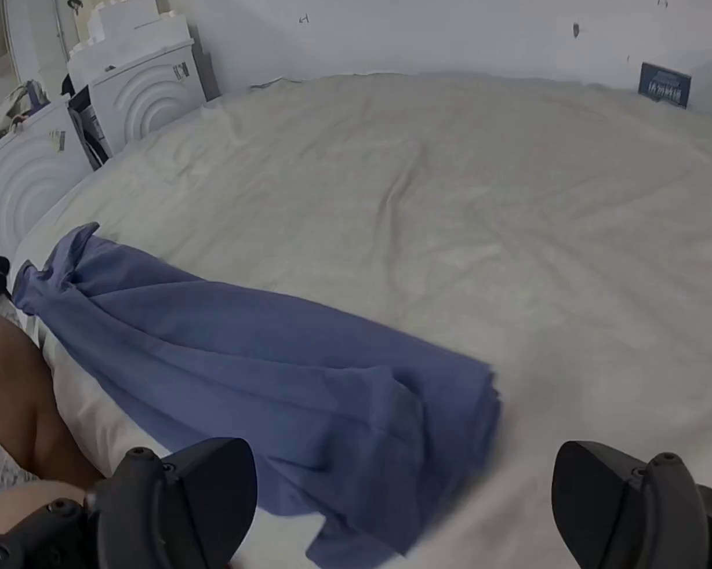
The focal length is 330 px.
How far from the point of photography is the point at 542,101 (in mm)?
493

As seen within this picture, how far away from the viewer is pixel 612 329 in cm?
17.2

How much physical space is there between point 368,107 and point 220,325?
0.52 m

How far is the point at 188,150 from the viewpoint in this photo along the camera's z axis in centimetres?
65.2

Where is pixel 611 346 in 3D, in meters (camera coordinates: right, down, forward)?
(0.162, 0.040, 0.165)

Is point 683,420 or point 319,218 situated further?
point 319,218

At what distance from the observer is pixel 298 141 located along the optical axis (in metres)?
0.50

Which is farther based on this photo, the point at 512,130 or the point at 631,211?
the point at 512,130

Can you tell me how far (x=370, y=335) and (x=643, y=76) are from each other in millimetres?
1134

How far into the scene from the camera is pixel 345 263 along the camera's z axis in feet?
0.88

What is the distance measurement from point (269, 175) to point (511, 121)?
36.6cm

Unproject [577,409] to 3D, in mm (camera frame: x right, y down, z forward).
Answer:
(121, 71, 146)

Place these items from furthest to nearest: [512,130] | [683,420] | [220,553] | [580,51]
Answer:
[580,51], [512,130], [683,420], [220,553]

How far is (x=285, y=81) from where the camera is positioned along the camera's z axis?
1.06 metres

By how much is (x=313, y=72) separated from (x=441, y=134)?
1.03 metres

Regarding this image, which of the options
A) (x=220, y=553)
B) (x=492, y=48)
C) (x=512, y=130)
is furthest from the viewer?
(x=492, y=48)

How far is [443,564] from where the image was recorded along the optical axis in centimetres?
11.3

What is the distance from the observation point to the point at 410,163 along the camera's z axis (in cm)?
37.0

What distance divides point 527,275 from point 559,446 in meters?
0.13

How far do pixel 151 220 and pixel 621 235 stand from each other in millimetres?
579

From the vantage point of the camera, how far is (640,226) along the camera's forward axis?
8.95 inches

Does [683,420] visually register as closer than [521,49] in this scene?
Yes

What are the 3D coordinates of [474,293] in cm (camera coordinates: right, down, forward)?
(8.2, 0.6, 21.9)
